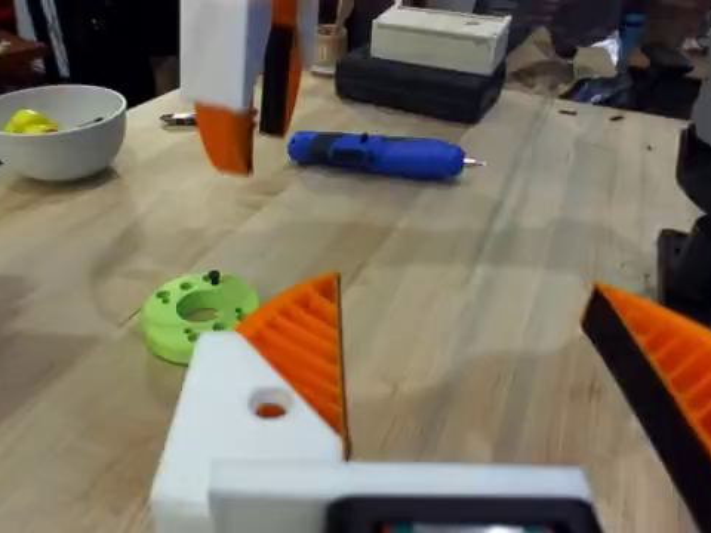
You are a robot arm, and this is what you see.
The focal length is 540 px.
So which is further, the spot at 582,74 or the spot at 471,199?
The spot at 582,74 lies farther out.
In three-dimensional space, how far apart are the spot at 471,199 and the spot at 582,74 (millimeters)?
Around 725 millimeters, point to point.
Distance of the spot at 499,431 from the lens (millimeters)?
The spot at 499,431 sits about 353 millimeters away.
